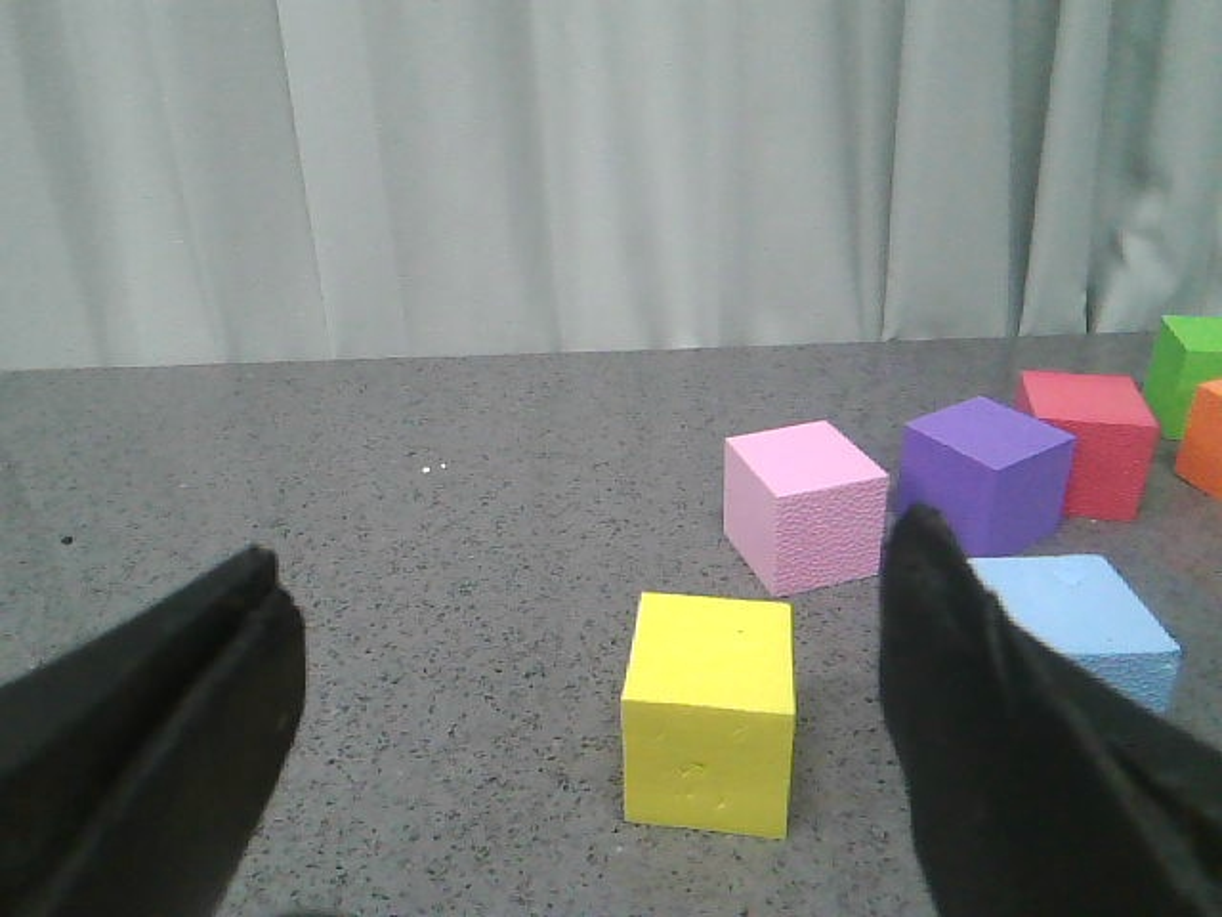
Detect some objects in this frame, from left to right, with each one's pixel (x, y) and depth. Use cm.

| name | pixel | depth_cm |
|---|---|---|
| white curtain | [182, 180] | 70.0 |
| yellow block | [709, 694] | 32.7 |
| pink block | [804, 505] | 45.0 |
| purple block | [999, 474] | 46.1 |
| light blue block | [1079, 606] | 36.8 |
| red block | [1116, 430] | 49.7 |
| green block | [1188, 348] | 57.6 |

